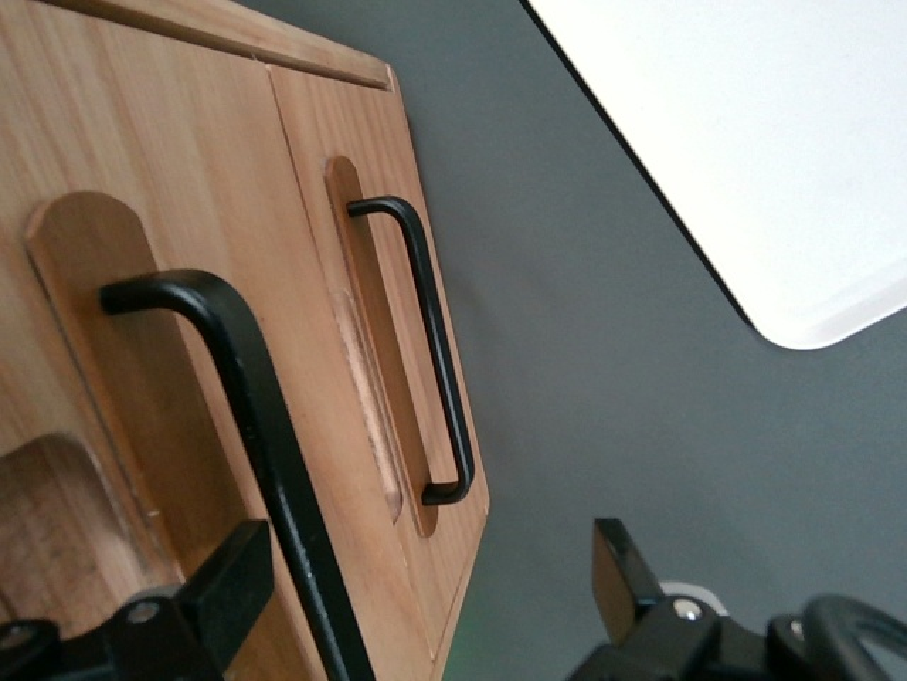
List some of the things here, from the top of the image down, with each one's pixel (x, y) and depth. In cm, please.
white panel: [774, 131], 31.5 cm
wooden cabinet: [124, 463], 12.9 cm

